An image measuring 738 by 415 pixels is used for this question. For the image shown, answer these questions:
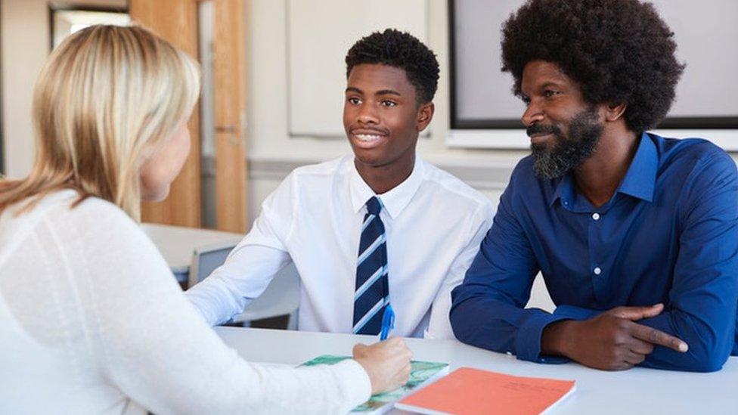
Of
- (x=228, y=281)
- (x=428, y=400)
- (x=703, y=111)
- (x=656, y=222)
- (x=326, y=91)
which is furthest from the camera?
(x=326, y=91)

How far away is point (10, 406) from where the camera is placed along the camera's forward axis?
1115 mm

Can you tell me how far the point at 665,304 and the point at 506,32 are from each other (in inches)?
28.2

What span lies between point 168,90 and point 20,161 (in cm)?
871

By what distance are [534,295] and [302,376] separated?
292cm

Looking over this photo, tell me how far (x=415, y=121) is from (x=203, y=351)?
4.27 feet

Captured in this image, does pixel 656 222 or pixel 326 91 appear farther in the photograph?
pixel 326 91

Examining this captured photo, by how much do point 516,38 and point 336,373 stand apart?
102cm

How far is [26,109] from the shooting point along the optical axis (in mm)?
8891

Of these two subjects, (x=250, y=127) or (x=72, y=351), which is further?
(x=250, y=127)

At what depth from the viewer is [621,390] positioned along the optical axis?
4.60 feet

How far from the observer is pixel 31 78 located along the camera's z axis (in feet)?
30.6

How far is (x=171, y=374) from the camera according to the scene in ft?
3.55

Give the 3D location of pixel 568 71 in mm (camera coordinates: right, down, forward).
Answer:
(414, -283, 1869)

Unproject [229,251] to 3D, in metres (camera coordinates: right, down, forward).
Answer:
(-0.44, 0.14, 2.83)

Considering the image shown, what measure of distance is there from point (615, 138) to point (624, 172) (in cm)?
9

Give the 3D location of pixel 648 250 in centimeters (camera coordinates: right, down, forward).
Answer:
(54, 8, 174)

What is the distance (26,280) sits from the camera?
1.05 meters

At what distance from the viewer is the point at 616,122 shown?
74.9 inches

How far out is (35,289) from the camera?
105 cm

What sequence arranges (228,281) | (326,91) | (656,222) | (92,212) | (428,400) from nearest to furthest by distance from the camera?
1. (92,212)
2. (428,400)
3. (656,222)
4. (228,281)
5. (326,91)

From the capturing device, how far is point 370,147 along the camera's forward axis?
221 centimetres

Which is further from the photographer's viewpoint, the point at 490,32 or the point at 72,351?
the point at 490,32
